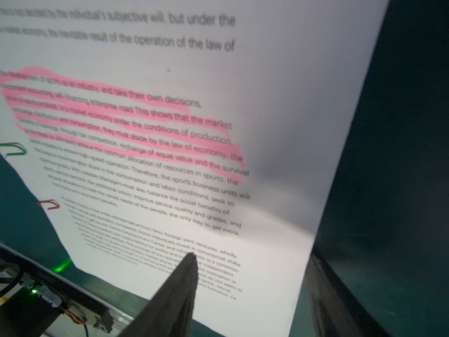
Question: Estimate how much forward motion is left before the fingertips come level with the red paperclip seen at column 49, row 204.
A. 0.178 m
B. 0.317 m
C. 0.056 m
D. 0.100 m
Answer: C

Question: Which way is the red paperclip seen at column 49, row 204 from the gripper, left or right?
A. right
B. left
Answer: B

